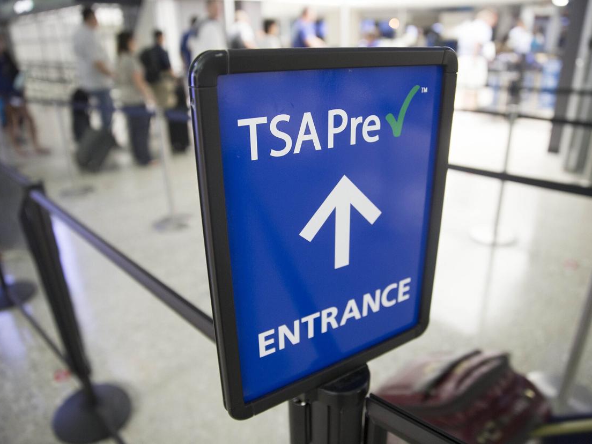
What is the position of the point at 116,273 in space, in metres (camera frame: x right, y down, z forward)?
(-1.08, 0.31, 2.75)

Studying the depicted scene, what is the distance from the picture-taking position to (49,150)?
20.1ft

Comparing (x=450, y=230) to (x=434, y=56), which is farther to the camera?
(x=450, y=230)

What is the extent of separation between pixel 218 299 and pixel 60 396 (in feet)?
5.63

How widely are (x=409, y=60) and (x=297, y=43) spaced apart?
5.51m

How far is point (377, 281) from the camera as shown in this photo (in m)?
0.60

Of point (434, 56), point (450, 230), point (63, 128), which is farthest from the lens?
point (63, 128)

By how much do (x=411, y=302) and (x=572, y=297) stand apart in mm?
2146

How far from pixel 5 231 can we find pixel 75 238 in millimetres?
440

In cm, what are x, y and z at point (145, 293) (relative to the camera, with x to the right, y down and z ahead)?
(-83, 39, 252)

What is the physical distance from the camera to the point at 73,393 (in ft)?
6.00

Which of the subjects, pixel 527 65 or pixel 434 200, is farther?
pixel 527 65

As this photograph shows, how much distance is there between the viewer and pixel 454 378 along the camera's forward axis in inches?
51.0

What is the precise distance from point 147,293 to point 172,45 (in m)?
6.31

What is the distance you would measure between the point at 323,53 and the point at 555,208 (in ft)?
12.6

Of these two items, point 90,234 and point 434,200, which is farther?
point 90,234

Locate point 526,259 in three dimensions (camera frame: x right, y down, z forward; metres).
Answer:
(1.44, 0.23, 2.78)

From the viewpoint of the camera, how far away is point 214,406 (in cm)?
170

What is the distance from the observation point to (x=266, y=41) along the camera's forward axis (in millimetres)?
5862

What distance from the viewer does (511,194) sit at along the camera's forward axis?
4.01m

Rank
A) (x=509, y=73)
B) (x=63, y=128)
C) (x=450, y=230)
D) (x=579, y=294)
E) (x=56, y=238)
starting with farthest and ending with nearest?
(x=509, y=73), (x=63, y=128), (x=450, y=230), (x=579, y=294), (x=56, y=238)

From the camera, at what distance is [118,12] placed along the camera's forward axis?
39.4ft

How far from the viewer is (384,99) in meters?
0.50
